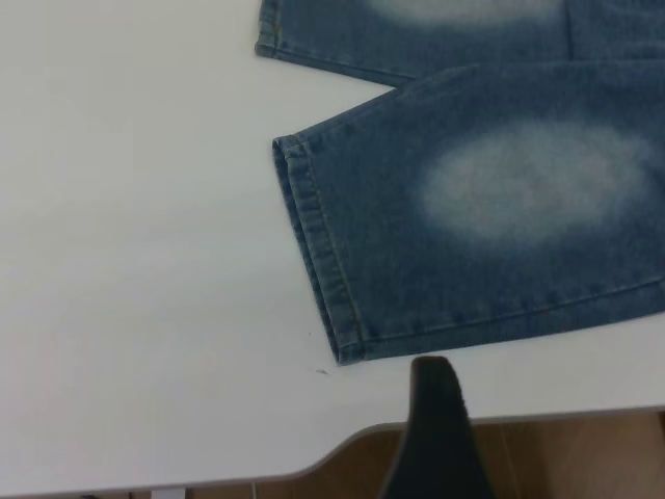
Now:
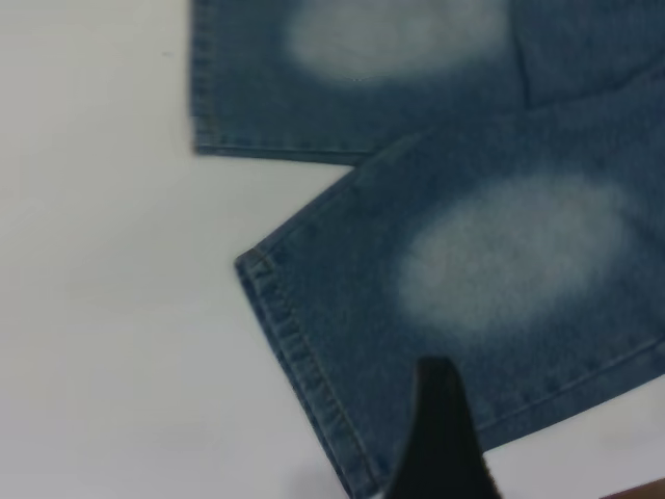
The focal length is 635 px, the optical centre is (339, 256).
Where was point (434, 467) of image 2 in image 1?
on the gripper
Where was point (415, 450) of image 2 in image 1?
on the gripper
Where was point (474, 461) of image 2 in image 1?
on the gripper
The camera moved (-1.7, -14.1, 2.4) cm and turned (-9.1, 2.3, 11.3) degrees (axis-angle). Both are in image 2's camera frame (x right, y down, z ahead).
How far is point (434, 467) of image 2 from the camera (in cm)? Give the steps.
In image 1: it moves with the camera, so can't triangulate
Depth: about 8.8 cm
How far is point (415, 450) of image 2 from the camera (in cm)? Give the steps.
In image 1: it moves with the camera, so can't triangulate
Depth: about 9.2 cm
